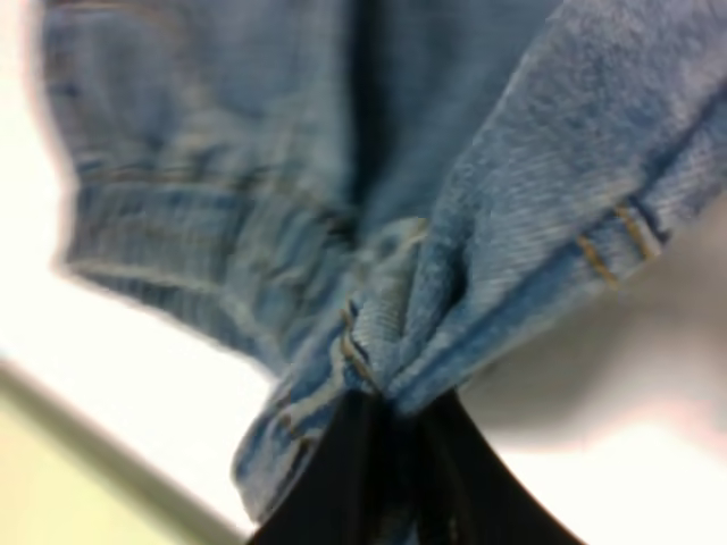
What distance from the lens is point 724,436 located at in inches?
4.98

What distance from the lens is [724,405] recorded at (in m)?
0.126

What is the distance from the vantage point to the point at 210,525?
253 mm
